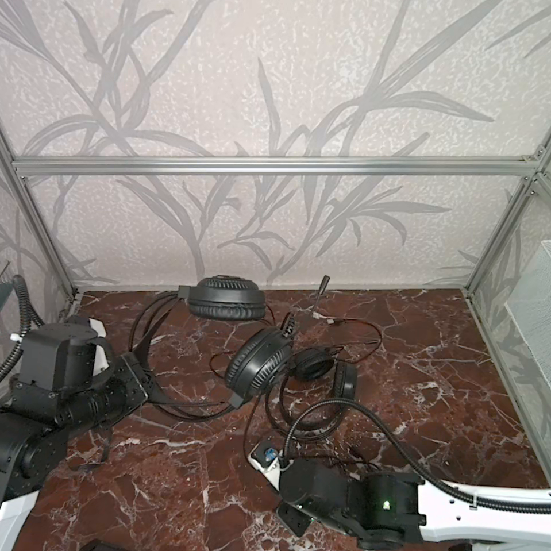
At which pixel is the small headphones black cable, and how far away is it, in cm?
(330, 321), 115.7 cm
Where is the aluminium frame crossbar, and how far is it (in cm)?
(22, 166), 95.7 cm
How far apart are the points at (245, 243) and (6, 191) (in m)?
0.583
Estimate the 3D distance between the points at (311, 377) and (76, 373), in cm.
67.2
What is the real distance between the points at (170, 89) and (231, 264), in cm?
47.6
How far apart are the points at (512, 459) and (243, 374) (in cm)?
73.7
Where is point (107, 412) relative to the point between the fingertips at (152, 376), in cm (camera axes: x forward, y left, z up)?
-13.2, 2.1, -2.7
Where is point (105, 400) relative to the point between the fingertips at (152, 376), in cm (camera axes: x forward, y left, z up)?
-13.5, 2.3, -1.1
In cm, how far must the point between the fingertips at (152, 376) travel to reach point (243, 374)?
18.1
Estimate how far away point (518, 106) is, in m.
0.887
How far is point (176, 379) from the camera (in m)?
1.052
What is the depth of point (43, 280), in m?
1.151
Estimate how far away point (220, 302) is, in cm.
51.2
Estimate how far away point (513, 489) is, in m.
0.472
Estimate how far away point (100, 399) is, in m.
0.486
